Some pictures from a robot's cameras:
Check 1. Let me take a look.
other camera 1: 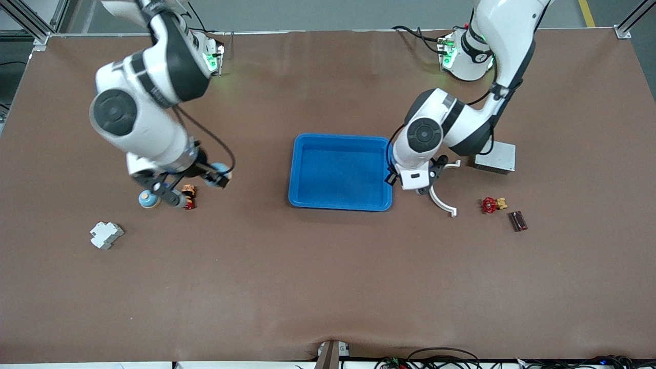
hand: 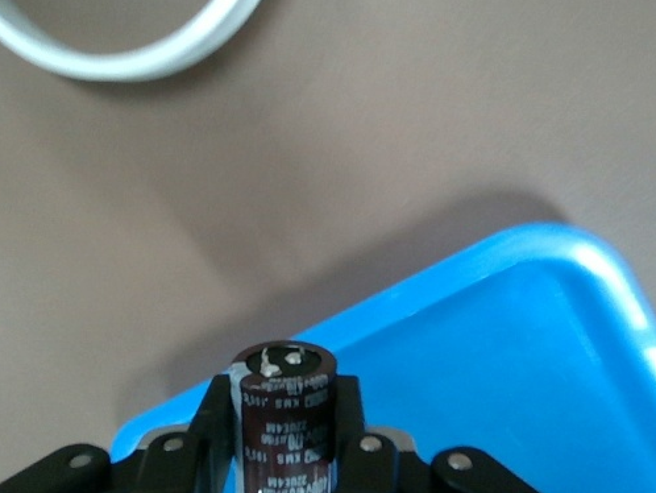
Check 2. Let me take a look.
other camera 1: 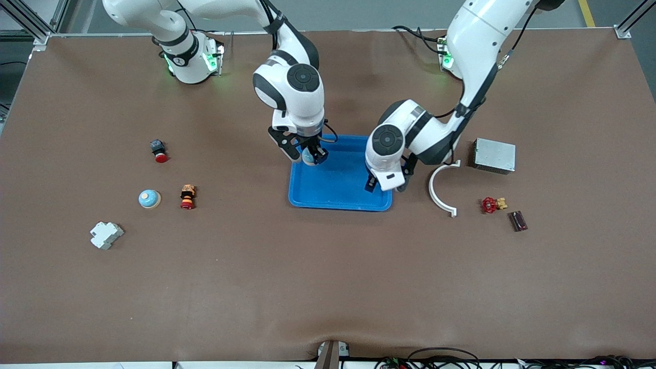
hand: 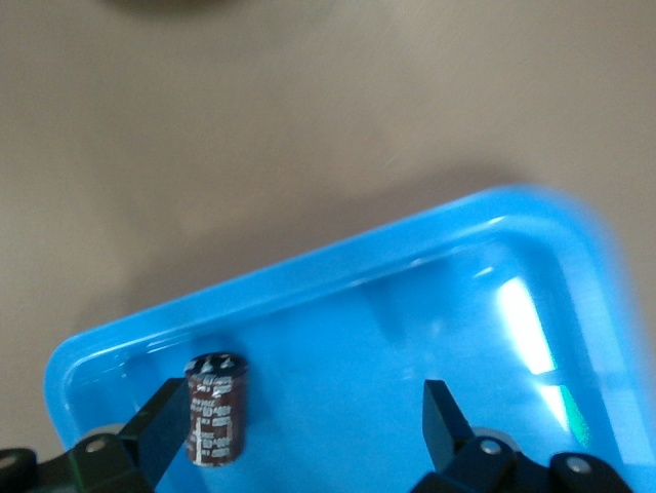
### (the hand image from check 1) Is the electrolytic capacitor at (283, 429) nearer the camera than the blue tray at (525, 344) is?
yes

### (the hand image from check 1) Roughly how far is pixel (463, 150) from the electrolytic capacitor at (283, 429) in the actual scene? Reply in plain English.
I get 14.3 cm.

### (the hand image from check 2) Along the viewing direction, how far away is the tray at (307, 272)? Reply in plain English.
The depth is 15.6 cm.

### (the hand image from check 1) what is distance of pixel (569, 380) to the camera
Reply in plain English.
About 23.4 cm.

